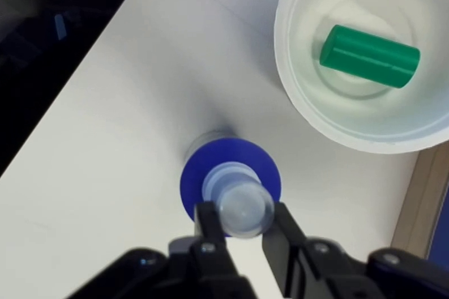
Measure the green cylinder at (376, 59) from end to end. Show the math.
Real span ≈ 6.6 cm
Edge pixels: (324, 43), (415, 71)
Span in the image = √((415 - 324)² + (71 - 43)²) = 95 px
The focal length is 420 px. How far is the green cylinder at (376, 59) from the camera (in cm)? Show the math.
Depth = focal length × real span / span in the image = 420 × 6.6 / 95 = 29.2 cm
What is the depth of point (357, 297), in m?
0.096
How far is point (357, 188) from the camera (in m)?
0.345
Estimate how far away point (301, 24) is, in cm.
31.8
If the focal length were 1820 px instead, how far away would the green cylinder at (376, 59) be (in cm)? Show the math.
Depth = focal length × real span / span in the image = 1820 × 6.6 / 95 = 126.4 cm
